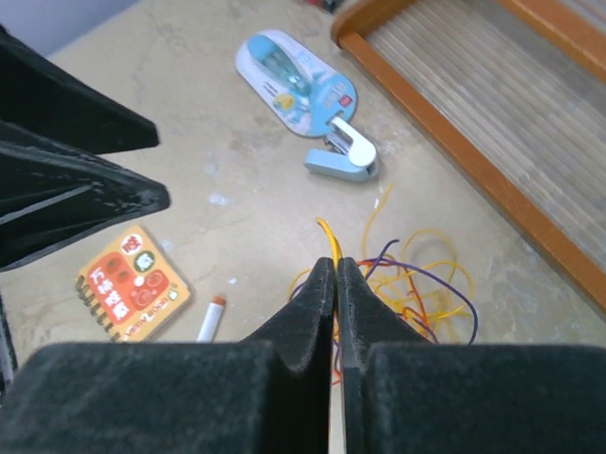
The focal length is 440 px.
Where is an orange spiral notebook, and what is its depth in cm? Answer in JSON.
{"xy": [133, 291], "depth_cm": 41.0}
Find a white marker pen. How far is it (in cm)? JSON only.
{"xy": [218, 303], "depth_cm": 39.3}
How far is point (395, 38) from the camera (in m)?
0.464
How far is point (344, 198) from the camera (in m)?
0.413
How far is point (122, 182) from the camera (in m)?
0.191
